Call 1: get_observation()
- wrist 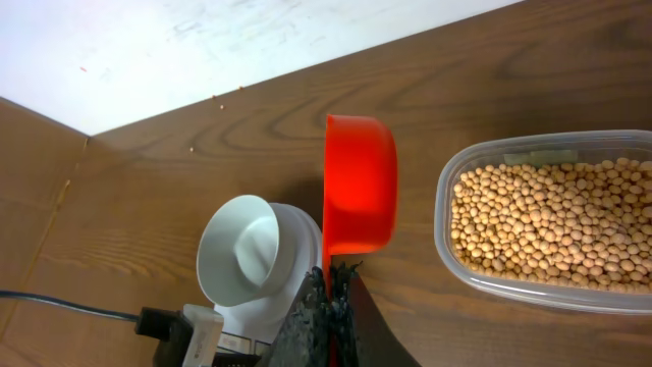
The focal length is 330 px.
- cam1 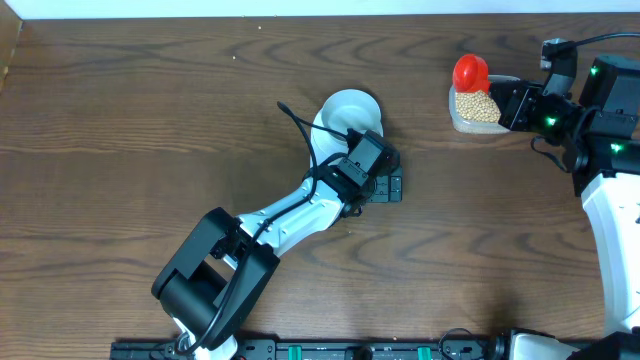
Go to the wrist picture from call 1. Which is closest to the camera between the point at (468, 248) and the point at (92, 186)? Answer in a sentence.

Measured from the camera, the closer of the point at (468, 248) and the point at (92, 186) is the point at (468, 248).

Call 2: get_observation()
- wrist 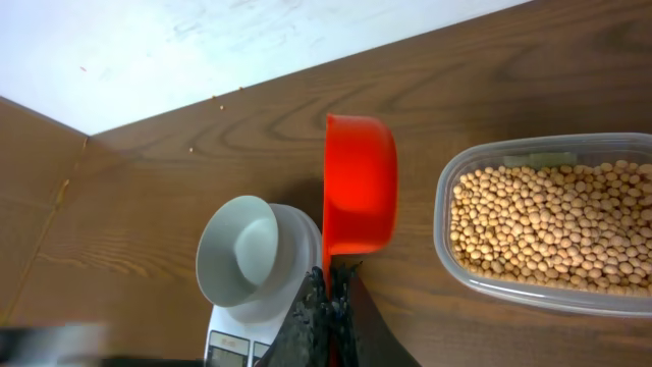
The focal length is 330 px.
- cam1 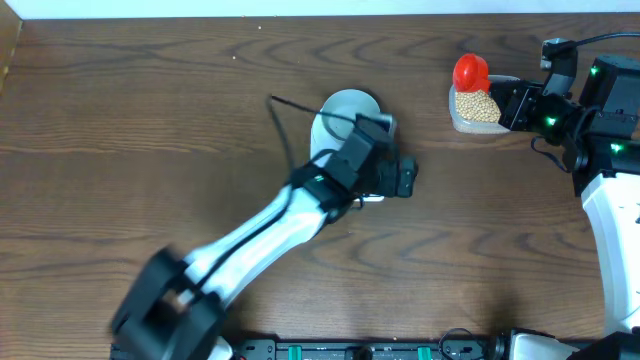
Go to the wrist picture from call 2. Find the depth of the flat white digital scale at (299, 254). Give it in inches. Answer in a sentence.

In camera coordinates, the flat white digital scale at (299, 254) has a depth of 14.2 in.

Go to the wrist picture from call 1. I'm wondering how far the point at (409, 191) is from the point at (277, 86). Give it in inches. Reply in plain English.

Straight-line distance, the point at (277, 86) to the point at (409, 191): 12.3 in.

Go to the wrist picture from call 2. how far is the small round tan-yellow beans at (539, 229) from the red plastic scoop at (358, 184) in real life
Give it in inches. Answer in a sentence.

The direct distance between the red plastic scoop at (358, 184) and the small round tan-yellow beans at (539, 229) works out to 8.4 in.

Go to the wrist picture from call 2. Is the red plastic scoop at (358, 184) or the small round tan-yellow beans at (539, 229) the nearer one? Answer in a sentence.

In the comparison between the red plastic scoop at (358, 184) and the small round tan-yellow beans at (539, 229), the closer to the camera is the red plastic scoop.

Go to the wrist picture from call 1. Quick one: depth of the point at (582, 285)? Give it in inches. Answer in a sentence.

The distance between the camera and the point at (582, 285) comes out to 8.6 in.

